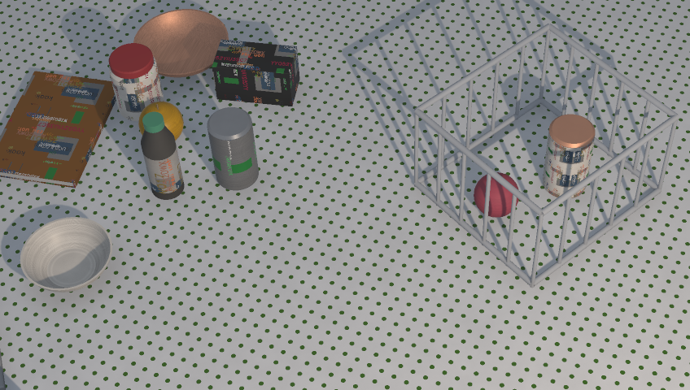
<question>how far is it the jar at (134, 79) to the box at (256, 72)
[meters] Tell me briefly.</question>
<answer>About 0.19 m apart.</answer>
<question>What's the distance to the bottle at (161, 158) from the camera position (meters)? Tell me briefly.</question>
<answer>Roughly 1.87 m.</answer>
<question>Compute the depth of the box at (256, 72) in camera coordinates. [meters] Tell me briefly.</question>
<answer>2.01 m or so.</answer>
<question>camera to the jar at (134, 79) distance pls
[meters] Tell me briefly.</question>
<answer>1.98 m, roughly.</answer>
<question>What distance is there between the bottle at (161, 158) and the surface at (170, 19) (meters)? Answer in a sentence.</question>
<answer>The distance is about 0.38 m.</answer>
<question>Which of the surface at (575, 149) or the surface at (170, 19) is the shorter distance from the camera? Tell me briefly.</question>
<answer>Looks like the surface at (575, 149).</answer>
